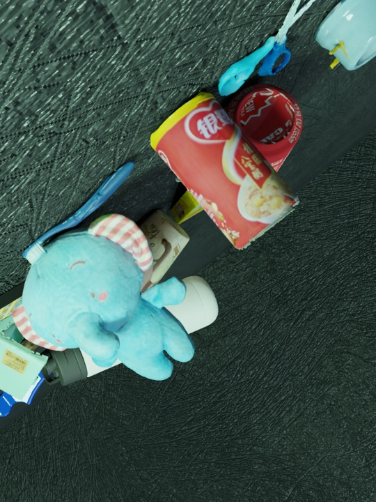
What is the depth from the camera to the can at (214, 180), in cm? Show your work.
Edge pixels: (175, 111), (271, 227)
True size parallel to the image plane ~ 12.7 cm
Size in pixels = sqrt((271 - 175)**2 + (227 - 111)**2) = 151 px
Focal length ~ 640 px
Distance = focal length * true size / size in pixels = 640 * 12.7 / 151 = 53.8 cm
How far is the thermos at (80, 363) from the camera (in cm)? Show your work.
Edge pixels: (49, 383), (214, 292)
True size parallel to the image plane ~ 24.3 cm
Size in pixels = sqrt((214 - 49)**2 + (383 - 292)**2) = 188 px
Distance = focal length * true size / size in pixels = 640 * 24.3 / 188 = 82.7 cm
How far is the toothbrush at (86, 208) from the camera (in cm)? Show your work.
Edge pixels: (26, 259), (134, 165)
True size parallel to the image plane ~ 12.6 cm
Size in pixels = sqrt((134 - 26)**2 + (259 - 165)**2) = 143 px
Distance = focal length * true size / size in pixels = 640 * 12.6 / 143 = 56.4 cm
